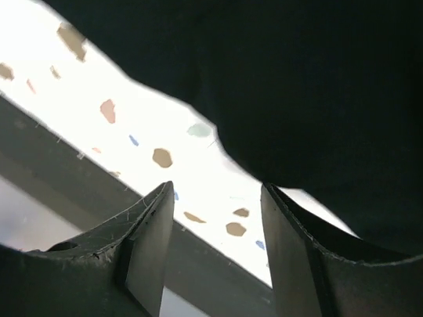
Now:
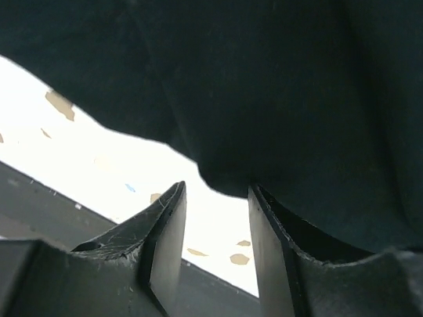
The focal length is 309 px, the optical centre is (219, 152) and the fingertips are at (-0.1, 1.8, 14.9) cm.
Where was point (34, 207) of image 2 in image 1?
[37, 153]
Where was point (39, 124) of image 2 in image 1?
[49, 62]
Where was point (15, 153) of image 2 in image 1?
[23, 92]
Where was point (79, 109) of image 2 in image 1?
[96, 52]
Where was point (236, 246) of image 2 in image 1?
[233, 215]
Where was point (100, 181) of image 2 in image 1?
[105, 131]
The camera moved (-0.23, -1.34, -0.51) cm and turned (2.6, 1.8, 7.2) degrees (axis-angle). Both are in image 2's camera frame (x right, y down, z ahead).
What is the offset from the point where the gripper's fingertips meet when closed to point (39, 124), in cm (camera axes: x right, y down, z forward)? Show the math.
Same point in image 1: (49, 62)
Lens distortion: small
Without the rotation = (49, 62) rotated by (-2.6, -1.8, -7.2) degrees = (29, 98)
Shift in y = 98 − 124 = -26 px
Pixels from centre = 98 − 152 = -54 px
Depth = (focal length × move down − pixels from centre × move ahead) / shift = (309 × (-1.34) − (-54) × (-0.51)) / (-26) = (-414.06 − 27.54) / (-26) = -441.6 / (-26) = 17.0 cm
Right of the camera = (x − centre x) × depth / focal length = (39 − 219) × 17.0 / 309 = -9.9 cm
Down from the camera = (y − centre y) × depth / focal length = (124 − 152) × 17.0 / 309 = -1.5 cm
From the fingertips = (right, down, depth) − fingertips = (-9.9, -1.5, 17.0) − (-0.1, 1.8, 14.9) = (-9.8, -3.3, 2.1) cm
Would closing now pinch that exact spot? no
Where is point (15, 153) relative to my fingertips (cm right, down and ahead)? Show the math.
Same point in image 1: (23, 92)
Lens distortion: small
Without the rotation = (23, 92) rotated by (-2.6, -1.8, -7.2) degrees = (5, 131)
Shift in y = 131 − 153 = -22 px
Pixels from centre = 131 − 152 = -21 px
Depth = (focal length × move down − pixels from centre × move ahead) / shift = (309 × (-1.34) − (-21) × (-0.51)) / (-22) = (-414.06 − 10.71) / (-22) = -424.77 / (-22) = 19.3 cm
Right of the camera ≈ -12.9 cm
Down from the camera ≈ 0.0 cm
From the fingertips = (right, down, depth) − fingertips = (-12.9, 0.0, 19.3) − (-0.1, 1.8, 14.9) = (-12.8, -1.8, 4.4) cm
Would closing now pinch that exact spot? no
